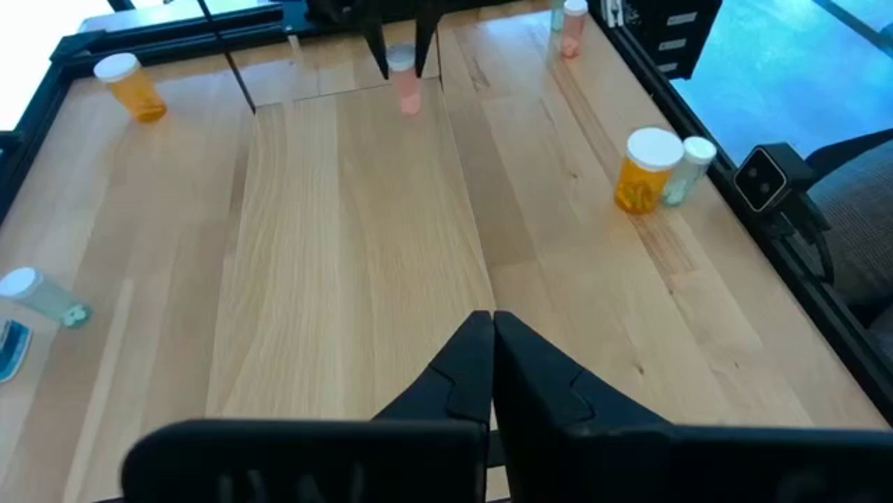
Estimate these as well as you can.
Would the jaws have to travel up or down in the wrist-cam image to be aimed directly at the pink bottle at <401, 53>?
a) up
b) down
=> a
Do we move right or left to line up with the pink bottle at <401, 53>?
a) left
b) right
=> a
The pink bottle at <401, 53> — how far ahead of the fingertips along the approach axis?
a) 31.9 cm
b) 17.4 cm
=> a
